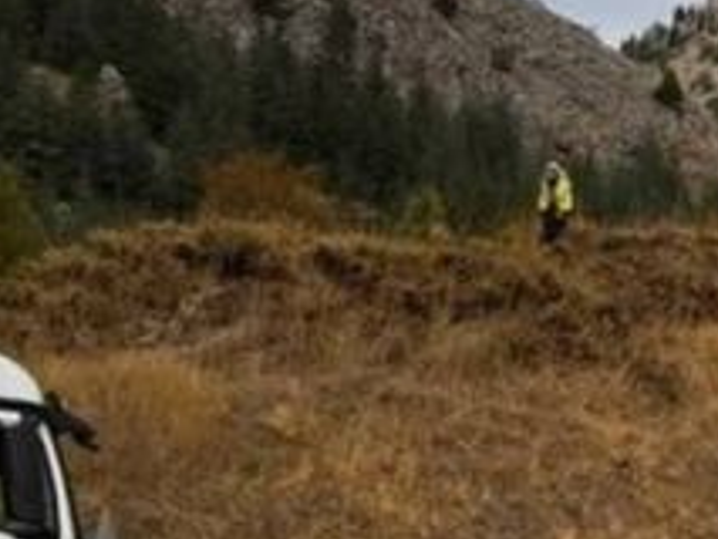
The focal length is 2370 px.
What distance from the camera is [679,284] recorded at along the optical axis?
3084 centimetres

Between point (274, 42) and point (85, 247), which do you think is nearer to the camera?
point (85, 247)

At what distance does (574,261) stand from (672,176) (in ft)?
117

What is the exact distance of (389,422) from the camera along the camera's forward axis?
25.4m

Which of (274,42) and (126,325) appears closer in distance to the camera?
(126,325)

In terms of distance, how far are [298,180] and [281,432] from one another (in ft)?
89.1

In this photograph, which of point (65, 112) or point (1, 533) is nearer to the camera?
point (1, 533)

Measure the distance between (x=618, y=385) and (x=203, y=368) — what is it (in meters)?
4.87

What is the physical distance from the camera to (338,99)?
227 ft

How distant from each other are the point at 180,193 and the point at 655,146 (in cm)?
1656

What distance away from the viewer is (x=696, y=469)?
85.7 ft

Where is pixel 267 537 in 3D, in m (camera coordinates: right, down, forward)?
(-0.85, 2.54, 22.74)

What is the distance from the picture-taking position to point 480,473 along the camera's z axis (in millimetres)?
24749

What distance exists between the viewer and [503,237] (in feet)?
114

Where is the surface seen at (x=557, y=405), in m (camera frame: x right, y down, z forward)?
(2.25, 1.55, 26.86)

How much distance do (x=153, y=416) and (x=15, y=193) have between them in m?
17.3

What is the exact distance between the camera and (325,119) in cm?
6777

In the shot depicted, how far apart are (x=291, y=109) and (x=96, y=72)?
555 centimetres

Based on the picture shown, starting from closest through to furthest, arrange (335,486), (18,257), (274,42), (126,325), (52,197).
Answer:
(335,486), (126,325), (18,257), (52,197), (274,42)

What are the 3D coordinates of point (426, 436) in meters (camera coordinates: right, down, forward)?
(0.72, 1.77, 25.25)

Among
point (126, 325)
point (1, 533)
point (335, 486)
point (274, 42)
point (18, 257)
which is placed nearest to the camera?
point (1, 533)

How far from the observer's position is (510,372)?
91.4 feet

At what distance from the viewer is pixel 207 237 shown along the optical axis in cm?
3077
